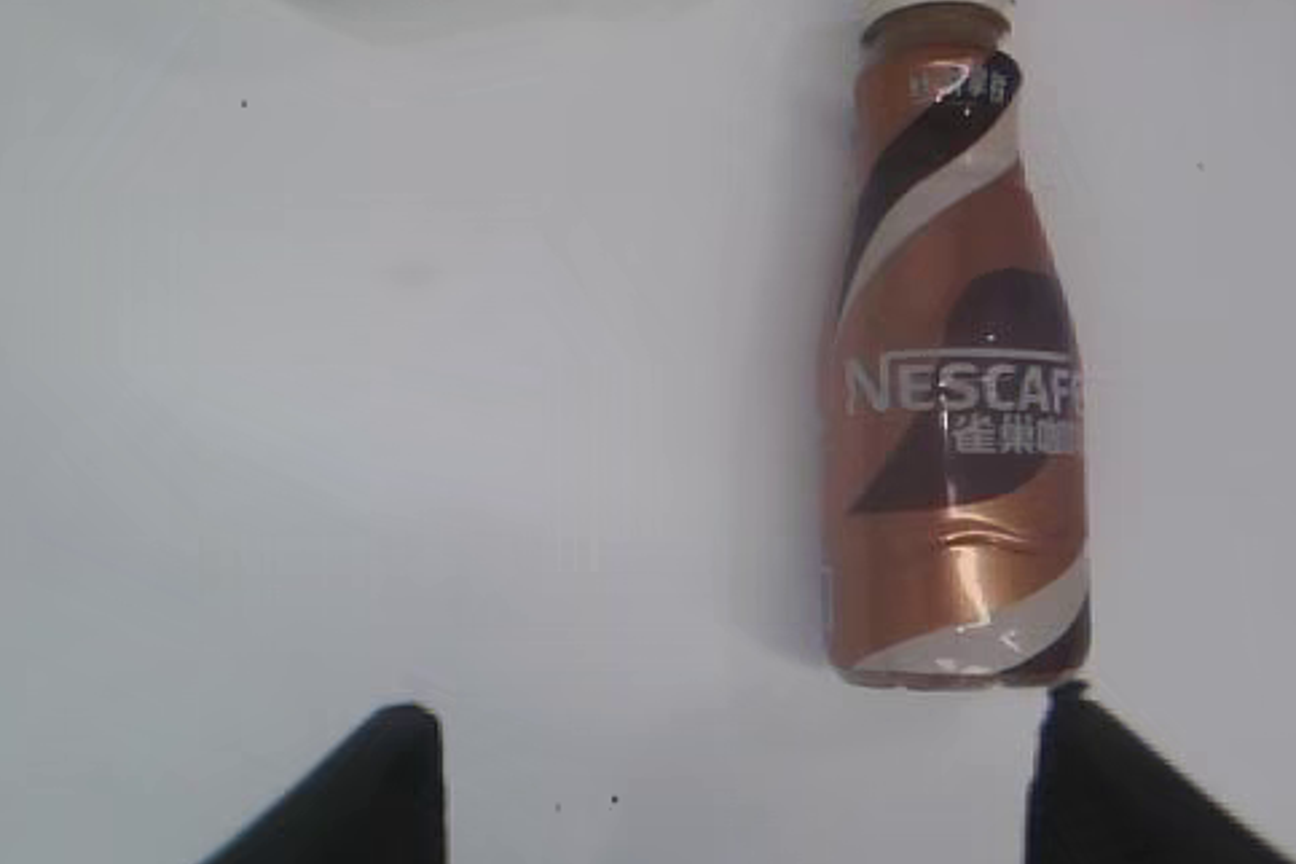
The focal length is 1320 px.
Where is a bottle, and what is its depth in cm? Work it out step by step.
Location: (948, 360)
Endpoints: (834, 313), (1067, 306)
Apparent size = √((1067 - 834)² + (313 - 306)²) = 233 px
Physical size ≈ 4.9 cm
Distance = focal length · physical size / apparent size = 1320 · 4.9 / 233 = 27.8 cm
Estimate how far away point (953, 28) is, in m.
0.29
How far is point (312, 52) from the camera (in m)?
0.30
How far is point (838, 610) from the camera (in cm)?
28.0
